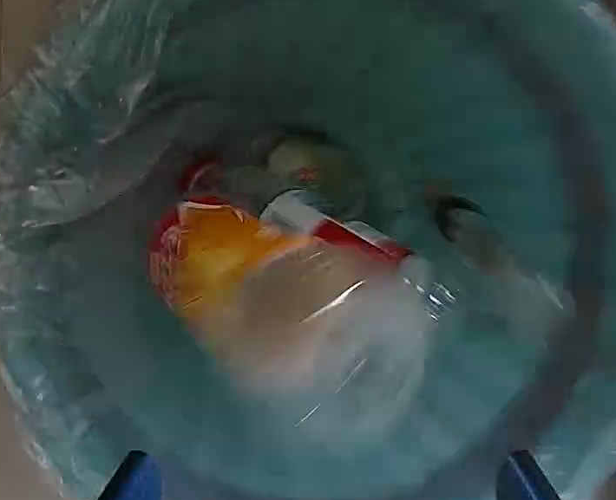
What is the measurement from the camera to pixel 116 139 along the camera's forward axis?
6.38 inches

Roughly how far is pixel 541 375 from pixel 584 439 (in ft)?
0.157

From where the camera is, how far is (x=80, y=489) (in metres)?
0.138

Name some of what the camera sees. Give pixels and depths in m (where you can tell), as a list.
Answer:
- teal bin (612,75): 0.171 m
- clear plastic bag (15,198)

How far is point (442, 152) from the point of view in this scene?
0.290 m

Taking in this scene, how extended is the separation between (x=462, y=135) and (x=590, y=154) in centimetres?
7.7

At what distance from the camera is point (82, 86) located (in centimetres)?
13.4

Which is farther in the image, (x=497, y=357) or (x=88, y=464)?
(x=497, y=357)

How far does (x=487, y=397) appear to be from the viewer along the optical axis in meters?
0.244

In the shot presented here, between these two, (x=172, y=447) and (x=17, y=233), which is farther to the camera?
(x=172, y=447)

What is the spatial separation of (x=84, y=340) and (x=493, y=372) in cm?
19.2

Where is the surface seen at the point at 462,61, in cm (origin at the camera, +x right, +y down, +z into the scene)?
(6.7, -8.7, 22.6)

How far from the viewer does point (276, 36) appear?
0.219m

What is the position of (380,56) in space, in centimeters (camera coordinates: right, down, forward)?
(3.3, -9.4, 24.5)

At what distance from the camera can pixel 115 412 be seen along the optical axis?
6.66 inches

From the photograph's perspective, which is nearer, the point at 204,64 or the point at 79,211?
the point at 79,211

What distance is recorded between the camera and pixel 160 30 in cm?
15.1

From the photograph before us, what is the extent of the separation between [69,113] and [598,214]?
0.206 metres
